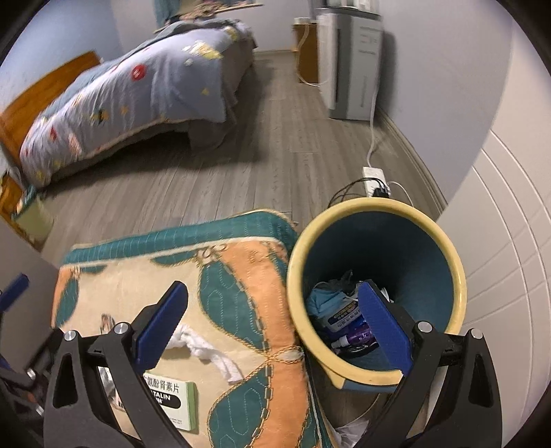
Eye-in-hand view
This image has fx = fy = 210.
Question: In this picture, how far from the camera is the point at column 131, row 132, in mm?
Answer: 722 millimeters

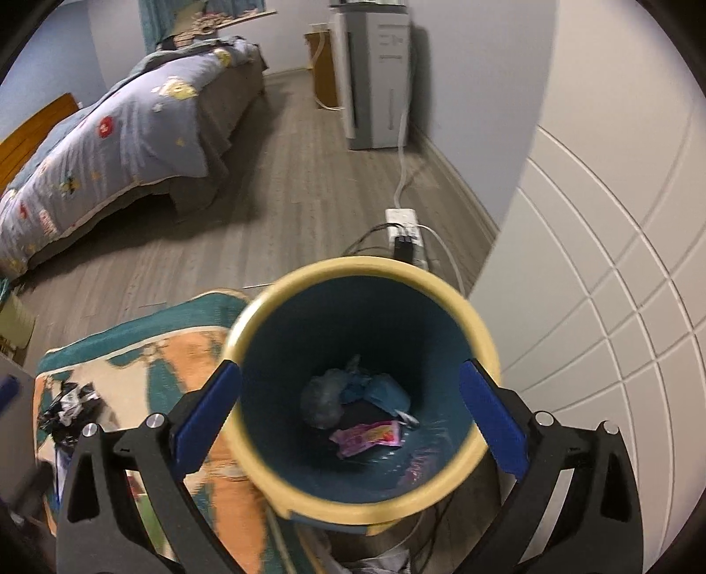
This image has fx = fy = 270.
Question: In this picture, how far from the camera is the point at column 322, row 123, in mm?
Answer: 1181 millimeters

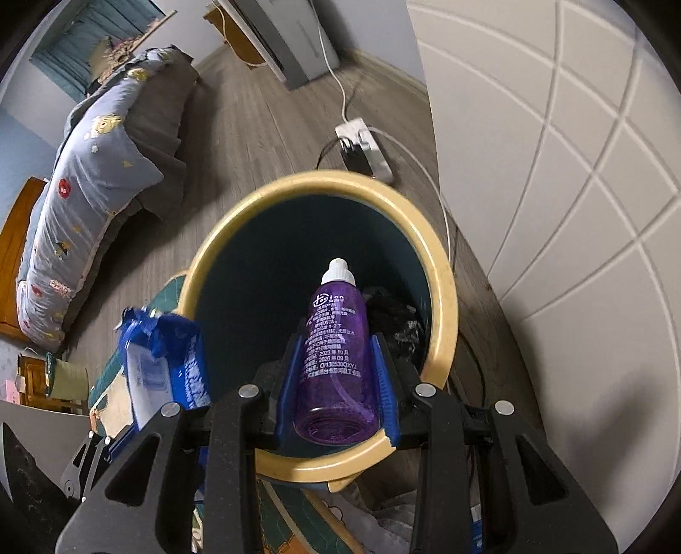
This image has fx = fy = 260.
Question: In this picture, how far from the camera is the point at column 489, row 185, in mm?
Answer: 230 millimeters

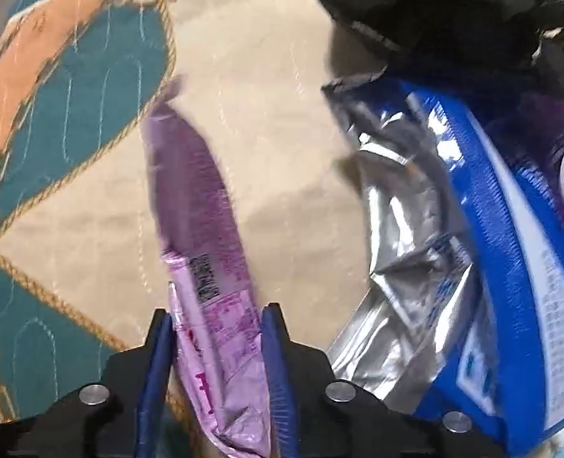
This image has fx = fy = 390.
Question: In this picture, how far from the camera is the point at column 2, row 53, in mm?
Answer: 172 millimeters

